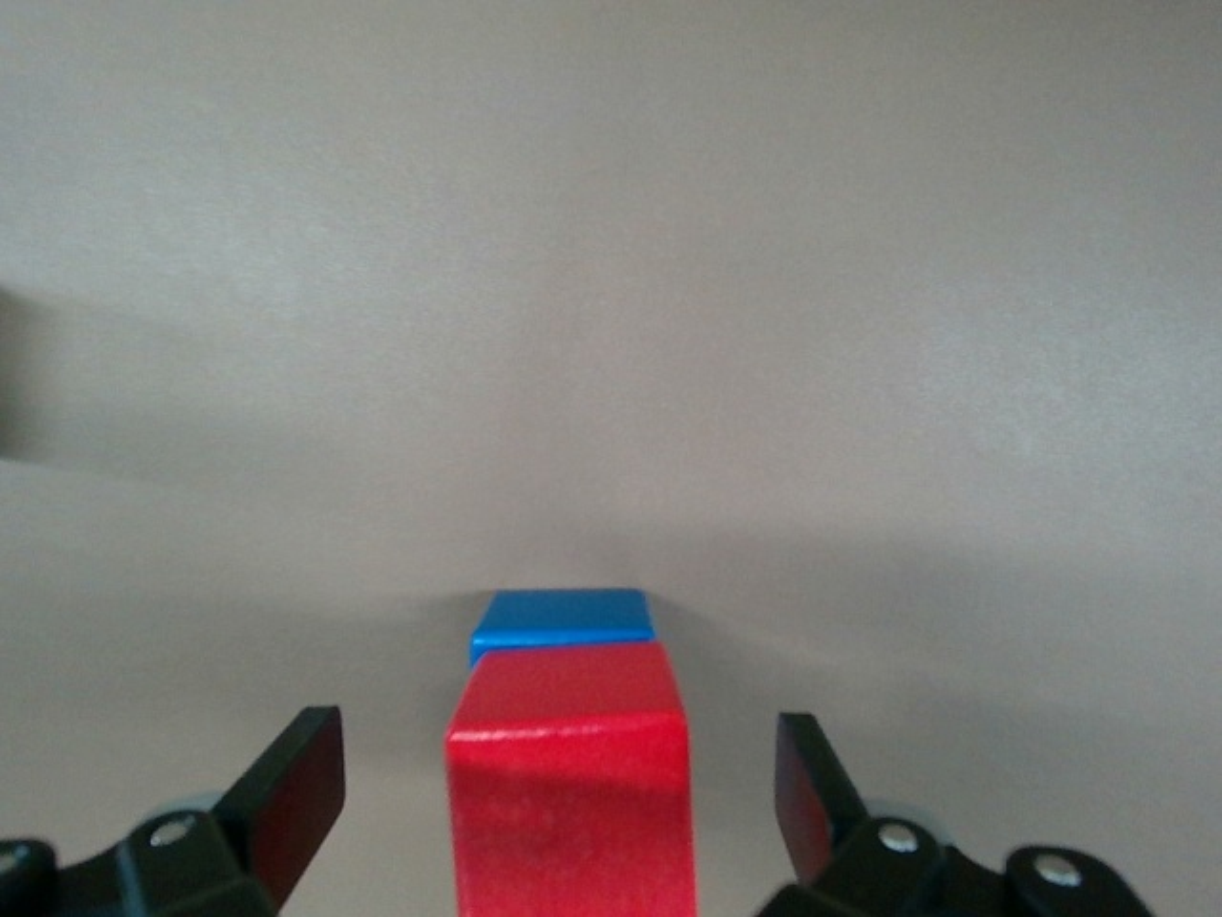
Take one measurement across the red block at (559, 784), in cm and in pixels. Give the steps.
Physical span ≈ 4.6 cm
Endpoints: (452, 790), (688, 778)
Span in pixels = √((688 − 452)² + (790 − 778)²) = 236 px
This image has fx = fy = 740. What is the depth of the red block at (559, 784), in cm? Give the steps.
Depth = focal length × physical span ÷ span in pixels = 740 × 4.6 ÷ 236 = 14.4 cm
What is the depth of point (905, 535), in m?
0.242
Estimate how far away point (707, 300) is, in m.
0.236
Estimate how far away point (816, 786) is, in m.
0.119
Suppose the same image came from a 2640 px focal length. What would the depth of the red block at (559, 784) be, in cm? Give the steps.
Depth = focal length × physical span ÷ span in pixels = 2640 × 4.6 ÷ 236 = 51.5 cm
